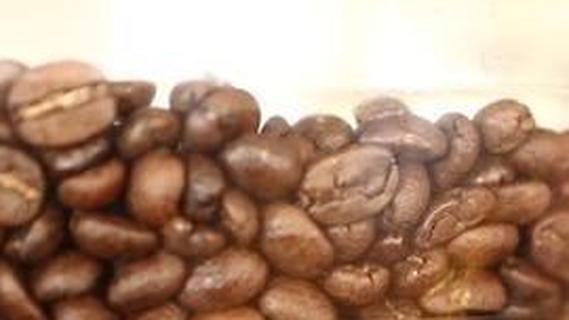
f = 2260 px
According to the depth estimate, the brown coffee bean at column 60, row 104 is 0.230 m from the camera.
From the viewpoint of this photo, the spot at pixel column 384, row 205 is 0.238 m away.
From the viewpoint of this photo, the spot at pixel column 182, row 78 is 0.239 m away.
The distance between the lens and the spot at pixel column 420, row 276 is 0.242 m.
